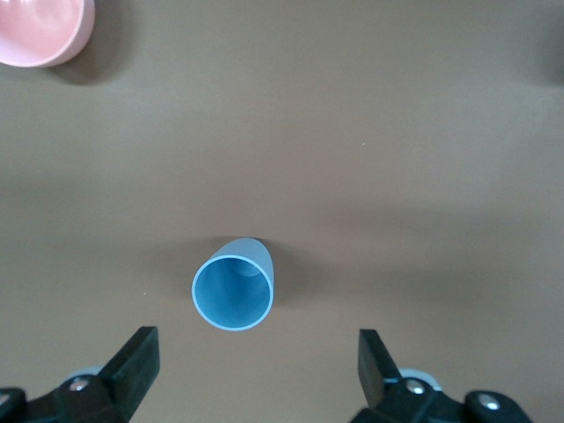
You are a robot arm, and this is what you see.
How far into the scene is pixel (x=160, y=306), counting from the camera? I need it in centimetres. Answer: 45.0 cm.
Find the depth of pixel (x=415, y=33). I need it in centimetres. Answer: 36.7 cm.
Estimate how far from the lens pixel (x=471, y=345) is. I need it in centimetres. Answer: 44.5 cm.
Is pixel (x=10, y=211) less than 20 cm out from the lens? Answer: No.
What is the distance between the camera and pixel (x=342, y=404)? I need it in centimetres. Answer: 47.3 cm.
